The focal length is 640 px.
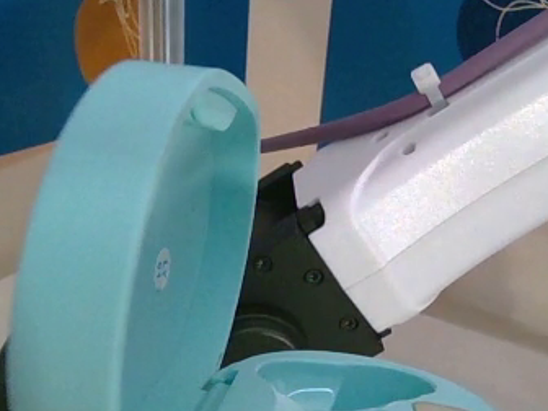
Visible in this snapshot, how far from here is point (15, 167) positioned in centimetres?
74.6

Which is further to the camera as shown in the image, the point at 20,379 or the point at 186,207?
the point at 186,207

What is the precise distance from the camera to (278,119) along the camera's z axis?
2.723 ft

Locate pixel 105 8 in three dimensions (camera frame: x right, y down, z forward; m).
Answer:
(-0.197, -0.232, 0.800)

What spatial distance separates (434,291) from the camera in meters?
0.212

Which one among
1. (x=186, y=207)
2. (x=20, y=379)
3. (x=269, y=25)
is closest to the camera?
(x=20, y=379)

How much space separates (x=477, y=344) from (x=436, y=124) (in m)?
0.509

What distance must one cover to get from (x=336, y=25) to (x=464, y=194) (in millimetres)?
586

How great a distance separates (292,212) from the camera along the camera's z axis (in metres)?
0.230

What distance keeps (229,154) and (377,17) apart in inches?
26.62

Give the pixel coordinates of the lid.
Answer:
[131,286]

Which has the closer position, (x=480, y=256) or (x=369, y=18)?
(x=480, y=256)

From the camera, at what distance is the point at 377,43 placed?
0.730m

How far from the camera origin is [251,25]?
2.658 ft

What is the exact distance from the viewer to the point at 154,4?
847 mm

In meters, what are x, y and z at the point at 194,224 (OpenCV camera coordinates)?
(-0.010, 0.003, 0.089)

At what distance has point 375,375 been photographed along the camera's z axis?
0.291 ft
